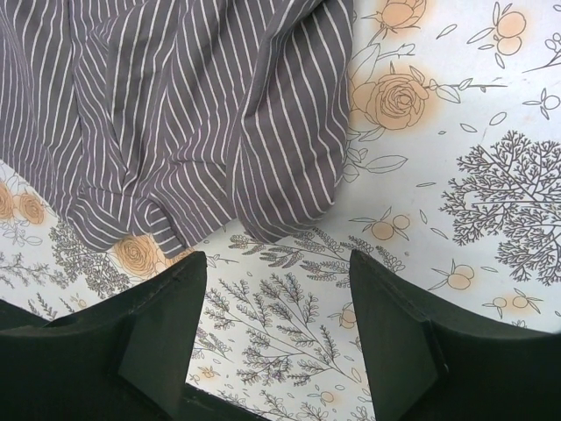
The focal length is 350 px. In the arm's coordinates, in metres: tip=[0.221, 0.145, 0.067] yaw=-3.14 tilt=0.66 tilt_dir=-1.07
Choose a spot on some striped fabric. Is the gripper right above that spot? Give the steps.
Striped fabric: at (170, 118)
Spot straight below the gripper: (299, 234)
Gap right in the image ≈ -0.085 m
Gap up in the image ≈ 0.056 m
Image right, in the arm's axes = (cos(yaw), sin(yaw)) = (cos(-3.14), sin(-3.14)) = (-1.000, -0.002)
Image up, in the arm's axes = (-sin(yaw), cos(yaw)) = (0.002, -1.000)
Move = gap right * image right + gap up * image up = -0.085 * (-1.000, -0.002) + 0.056 * (0.002, -1.000) = (0.085, -0.056) m
Target = tip + move = (0.221, 0.145) + (0.085, -0.056) = (0.306, 0.089) m
Length of the move = sqrt(0.085^2 + (-0.056)^2) = 0.102 m
Lined up (within 0.02 m)? 0.102 >= 0.02, so no
